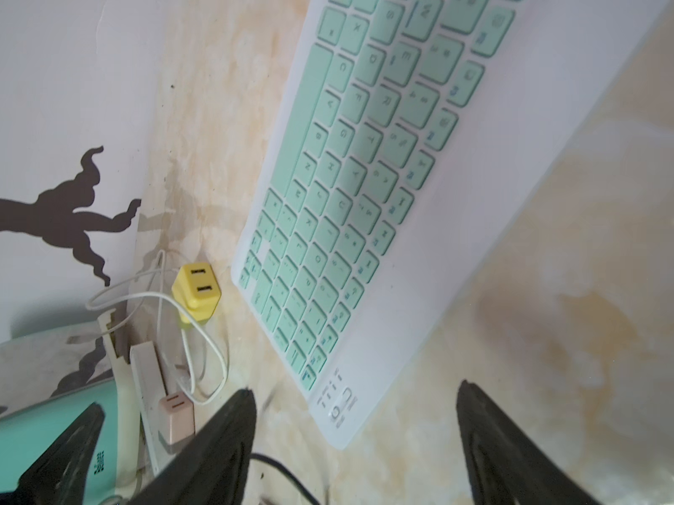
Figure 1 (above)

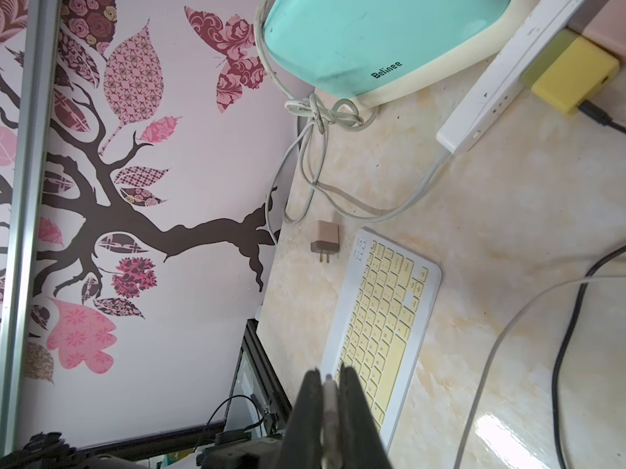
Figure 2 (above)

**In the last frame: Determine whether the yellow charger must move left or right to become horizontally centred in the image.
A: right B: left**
B

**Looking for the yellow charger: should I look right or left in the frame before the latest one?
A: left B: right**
A

